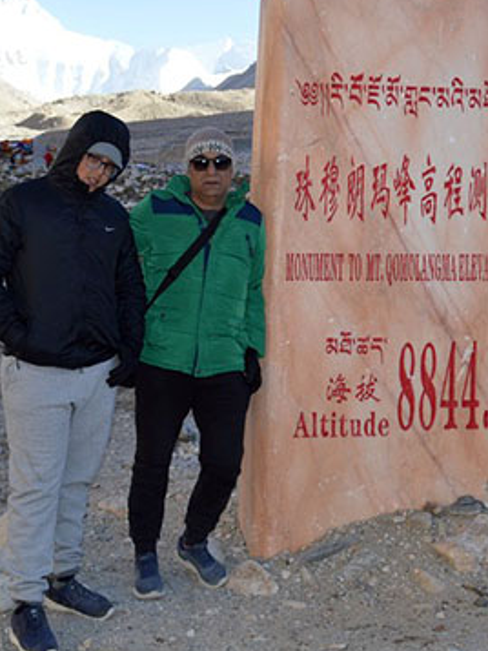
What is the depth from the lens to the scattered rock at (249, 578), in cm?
415.6
